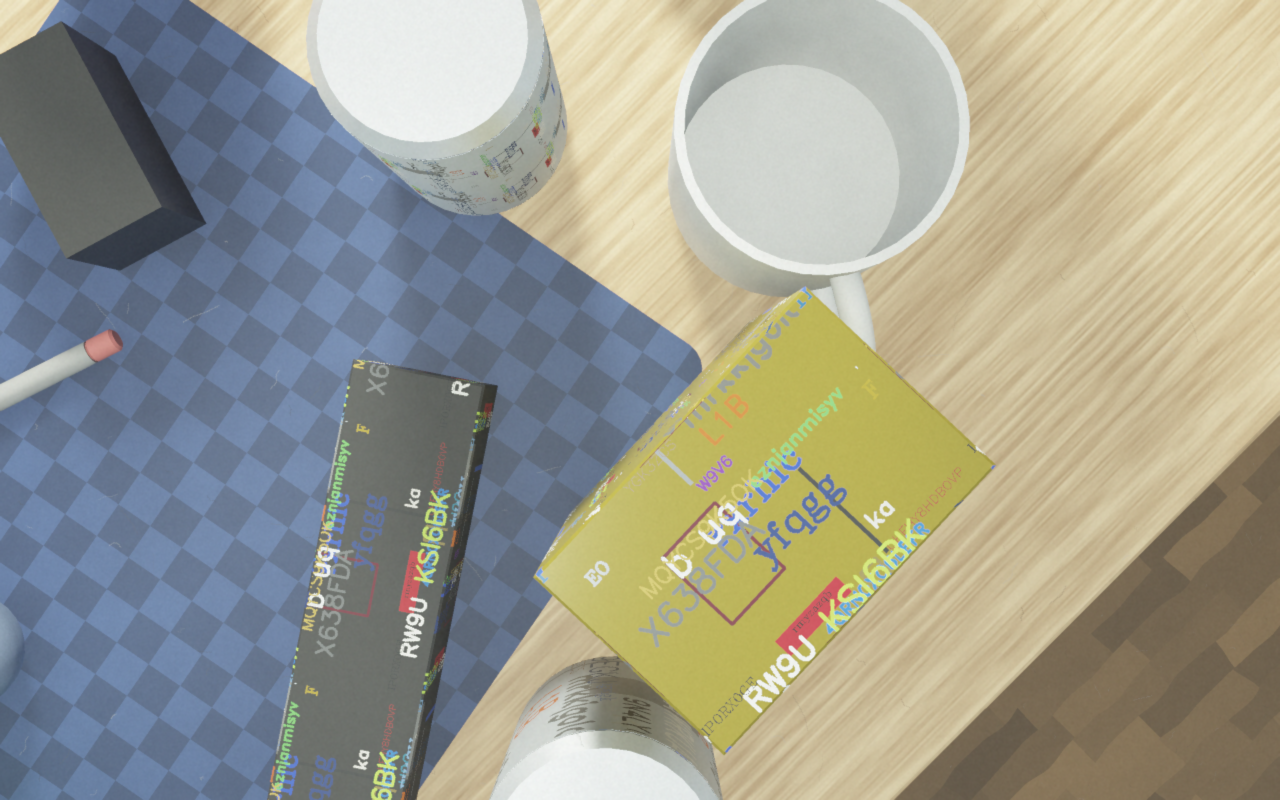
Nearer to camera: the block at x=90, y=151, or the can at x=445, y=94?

the can

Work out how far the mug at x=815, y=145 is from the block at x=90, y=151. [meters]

0.253 m

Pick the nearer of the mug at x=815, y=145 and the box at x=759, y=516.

the box

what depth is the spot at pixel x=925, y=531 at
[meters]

0.306 m

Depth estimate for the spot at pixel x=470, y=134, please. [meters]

0.348 m

